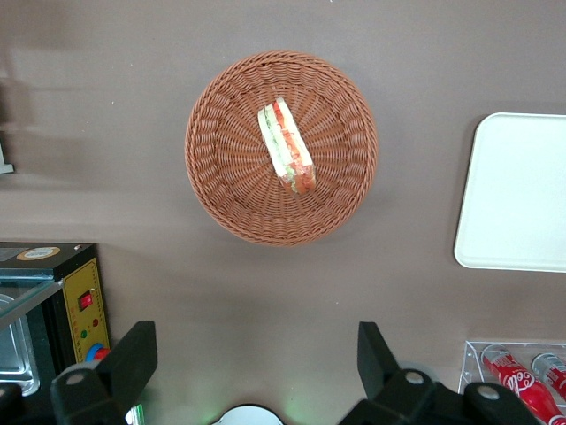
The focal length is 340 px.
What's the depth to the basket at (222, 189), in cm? 57.4
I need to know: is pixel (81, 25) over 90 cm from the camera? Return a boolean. False
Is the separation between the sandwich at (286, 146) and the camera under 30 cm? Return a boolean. False
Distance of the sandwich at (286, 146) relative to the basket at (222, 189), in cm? 15.7
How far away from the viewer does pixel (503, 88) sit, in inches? 21.1
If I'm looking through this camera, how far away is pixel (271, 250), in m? 0.620
